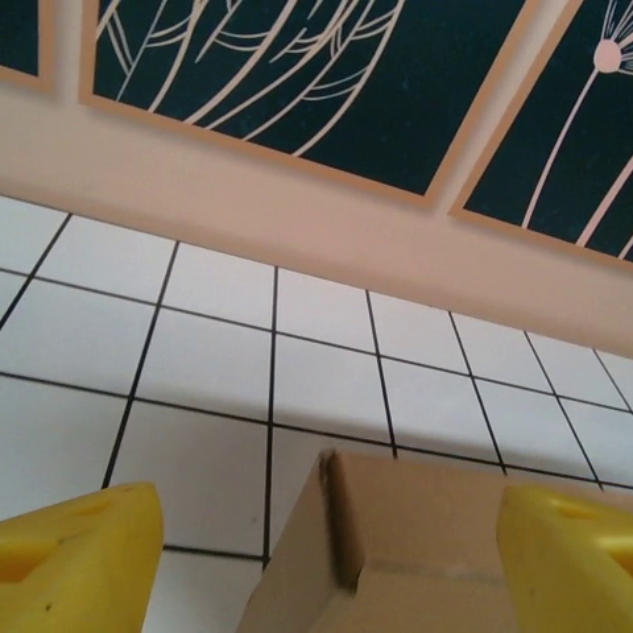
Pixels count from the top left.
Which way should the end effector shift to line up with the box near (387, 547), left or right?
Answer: Right
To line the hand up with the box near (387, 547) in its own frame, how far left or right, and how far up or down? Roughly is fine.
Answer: Right: 2 centimetres, down: 5 centimetres
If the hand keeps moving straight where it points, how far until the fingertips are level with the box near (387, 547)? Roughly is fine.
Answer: 4 centimetres
